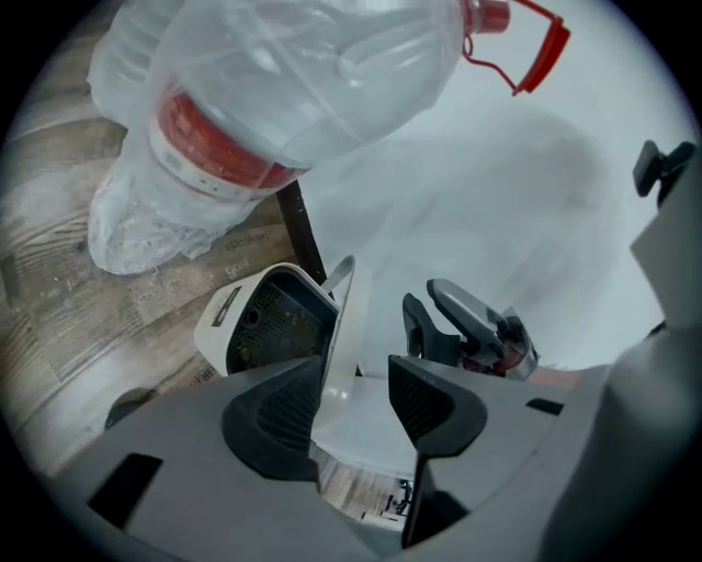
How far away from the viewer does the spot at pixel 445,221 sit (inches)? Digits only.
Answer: 12.4
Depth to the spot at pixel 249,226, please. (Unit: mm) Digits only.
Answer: 347
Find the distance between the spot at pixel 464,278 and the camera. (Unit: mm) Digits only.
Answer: 336
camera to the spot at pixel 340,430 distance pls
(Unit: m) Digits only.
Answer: 0.378
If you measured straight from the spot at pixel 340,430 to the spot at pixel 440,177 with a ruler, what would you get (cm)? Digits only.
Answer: 68.9
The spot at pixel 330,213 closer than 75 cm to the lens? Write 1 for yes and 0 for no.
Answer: 1
